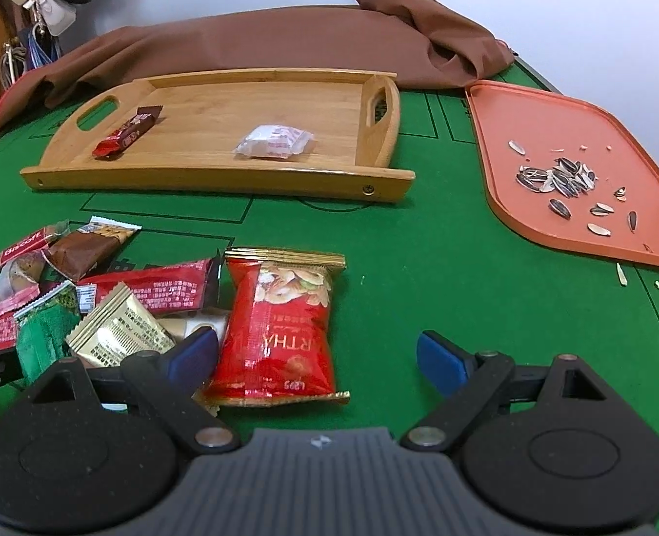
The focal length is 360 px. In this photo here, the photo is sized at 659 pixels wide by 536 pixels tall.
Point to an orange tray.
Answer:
[497, 139]

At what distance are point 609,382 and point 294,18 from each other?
0.59 meters

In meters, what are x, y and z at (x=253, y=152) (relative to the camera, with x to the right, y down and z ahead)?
(-0.060, -0.092, 0.276)

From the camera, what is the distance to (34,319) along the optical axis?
0.15 m

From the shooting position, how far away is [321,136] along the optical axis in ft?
1.03

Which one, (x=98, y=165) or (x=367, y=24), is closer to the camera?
(x=98, y=165)

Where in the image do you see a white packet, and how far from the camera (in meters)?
(275, 141), 0.272 meters

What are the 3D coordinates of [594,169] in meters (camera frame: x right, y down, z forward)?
(0.284, -0.099, 0.301)

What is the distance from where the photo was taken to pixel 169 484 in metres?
0.04

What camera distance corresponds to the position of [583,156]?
1.051 ft

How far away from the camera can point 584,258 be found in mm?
225

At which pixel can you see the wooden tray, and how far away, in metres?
[209,178], 0.256 metres

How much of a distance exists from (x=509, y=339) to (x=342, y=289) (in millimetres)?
100

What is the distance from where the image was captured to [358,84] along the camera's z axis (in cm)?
41.5

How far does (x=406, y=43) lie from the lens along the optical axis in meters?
0.45

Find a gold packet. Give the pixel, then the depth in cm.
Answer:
(117, 329), 14.2 cm

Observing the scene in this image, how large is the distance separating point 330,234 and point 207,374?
0.14m

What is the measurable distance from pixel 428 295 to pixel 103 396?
173 mm

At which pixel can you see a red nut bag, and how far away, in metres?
[278,324], 0.150 metres

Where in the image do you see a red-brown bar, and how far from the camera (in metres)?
[129,134], 0.311 metres

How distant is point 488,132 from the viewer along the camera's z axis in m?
0.35

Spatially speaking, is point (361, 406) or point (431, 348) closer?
point (431, 348)

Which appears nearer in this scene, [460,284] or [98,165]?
[460,284]
